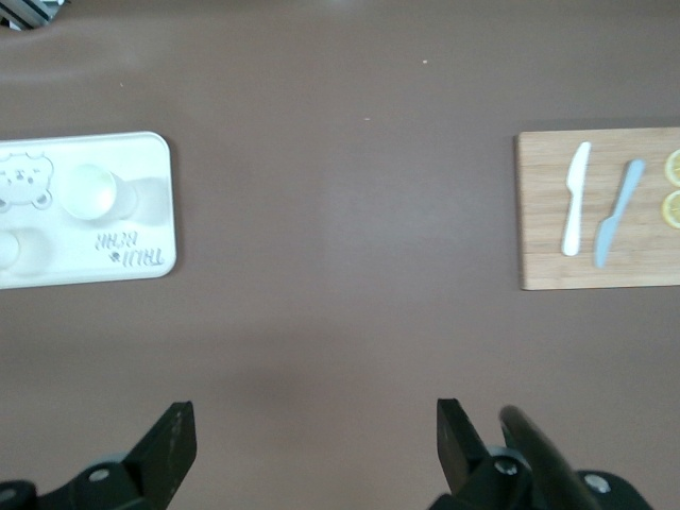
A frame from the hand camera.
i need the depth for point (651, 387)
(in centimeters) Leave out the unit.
62.1

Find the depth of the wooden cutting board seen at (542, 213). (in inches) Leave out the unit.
24.2

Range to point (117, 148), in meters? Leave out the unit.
0.627

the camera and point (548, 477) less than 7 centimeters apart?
No

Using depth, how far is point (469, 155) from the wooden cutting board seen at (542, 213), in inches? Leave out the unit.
5.5

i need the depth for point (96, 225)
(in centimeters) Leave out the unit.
62.6

